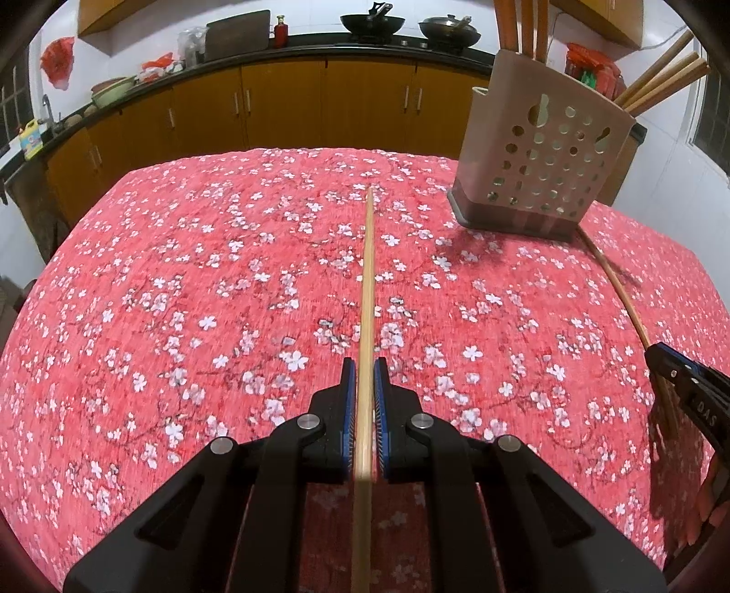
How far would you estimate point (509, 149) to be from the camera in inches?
6.21

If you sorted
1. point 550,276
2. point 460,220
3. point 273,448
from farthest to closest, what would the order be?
point 460,220 → point 550,276 → point 273,448

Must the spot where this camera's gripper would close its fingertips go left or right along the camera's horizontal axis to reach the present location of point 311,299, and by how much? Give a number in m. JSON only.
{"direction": "left", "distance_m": 0.029}

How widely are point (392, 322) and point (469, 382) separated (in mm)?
52

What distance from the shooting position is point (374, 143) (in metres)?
1.184

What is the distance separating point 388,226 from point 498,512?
0.621ft

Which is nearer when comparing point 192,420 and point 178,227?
point 192,420

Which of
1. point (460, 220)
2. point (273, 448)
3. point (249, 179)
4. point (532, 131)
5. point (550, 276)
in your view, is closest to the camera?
point (273, 448)

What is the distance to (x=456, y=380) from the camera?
13.0 centimetres

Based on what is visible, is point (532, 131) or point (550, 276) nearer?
point (532, 131)

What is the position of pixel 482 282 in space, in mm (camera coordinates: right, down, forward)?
(79, -9, 175)

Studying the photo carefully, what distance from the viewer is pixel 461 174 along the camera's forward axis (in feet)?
0.694

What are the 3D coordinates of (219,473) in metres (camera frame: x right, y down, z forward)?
(-0.036, 0.045, 0.054)

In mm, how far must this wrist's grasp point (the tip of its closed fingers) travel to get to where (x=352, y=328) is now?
25

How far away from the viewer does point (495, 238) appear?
0.207 m

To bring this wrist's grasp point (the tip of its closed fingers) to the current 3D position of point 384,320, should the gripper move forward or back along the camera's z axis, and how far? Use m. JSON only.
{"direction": "forward", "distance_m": 0.021}

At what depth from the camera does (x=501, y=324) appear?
15.3 centimetres

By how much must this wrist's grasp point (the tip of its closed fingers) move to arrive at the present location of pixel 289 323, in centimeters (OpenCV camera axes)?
(-3.9, -2.0, 1.5)

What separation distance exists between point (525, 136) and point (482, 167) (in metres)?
0.041

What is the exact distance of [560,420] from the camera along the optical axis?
0.373 ft

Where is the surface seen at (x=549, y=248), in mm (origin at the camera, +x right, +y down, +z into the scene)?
(163, -42, 208)

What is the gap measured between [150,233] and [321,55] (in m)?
1.141

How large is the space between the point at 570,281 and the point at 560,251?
0.040 meters

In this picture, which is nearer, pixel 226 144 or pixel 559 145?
pixel 559 145

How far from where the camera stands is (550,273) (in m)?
0.187

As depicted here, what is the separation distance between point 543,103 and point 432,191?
13.5 centimetres

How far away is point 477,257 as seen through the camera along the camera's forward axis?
0.627ft
